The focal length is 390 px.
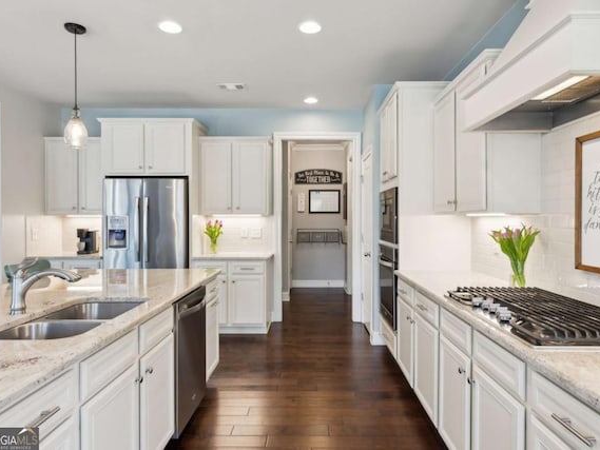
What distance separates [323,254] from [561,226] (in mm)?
5519

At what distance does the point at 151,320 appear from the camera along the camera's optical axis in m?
1.87

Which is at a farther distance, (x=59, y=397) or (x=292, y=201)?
(x=292, y=201)

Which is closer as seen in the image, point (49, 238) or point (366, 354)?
point (366, 354)

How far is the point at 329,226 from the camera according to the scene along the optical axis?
7489mm

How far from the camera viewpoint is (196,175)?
4552mm

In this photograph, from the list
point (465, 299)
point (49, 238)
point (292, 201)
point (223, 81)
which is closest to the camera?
point (465, 299)

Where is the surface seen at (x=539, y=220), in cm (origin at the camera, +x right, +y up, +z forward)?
(139, 2, 224)

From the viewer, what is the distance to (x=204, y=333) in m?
2.68

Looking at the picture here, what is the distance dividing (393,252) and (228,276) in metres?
1.93

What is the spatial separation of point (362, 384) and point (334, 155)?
5023 mm

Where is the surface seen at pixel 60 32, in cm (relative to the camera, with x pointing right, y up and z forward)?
(-179, 144, 297)

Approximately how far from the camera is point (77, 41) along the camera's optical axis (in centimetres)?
313

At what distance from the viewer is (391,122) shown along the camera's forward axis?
3426 millimetres

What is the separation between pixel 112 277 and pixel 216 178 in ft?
7.17

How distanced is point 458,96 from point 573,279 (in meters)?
1.37

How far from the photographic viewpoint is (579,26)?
4.14ft

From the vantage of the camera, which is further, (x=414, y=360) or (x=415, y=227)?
(x=415, y=227)

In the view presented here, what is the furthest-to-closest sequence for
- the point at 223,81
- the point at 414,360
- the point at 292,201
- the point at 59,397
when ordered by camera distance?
the point at 292,201 > the point at 223,81 > the point at 414,360 > the point at 59,397

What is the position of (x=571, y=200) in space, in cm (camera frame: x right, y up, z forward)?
(138, 12, 196)

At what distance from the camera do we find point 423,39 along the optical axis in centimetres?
299

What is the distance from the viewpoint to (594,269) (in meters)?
1.75

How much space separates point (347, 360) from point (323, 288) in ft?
12.4
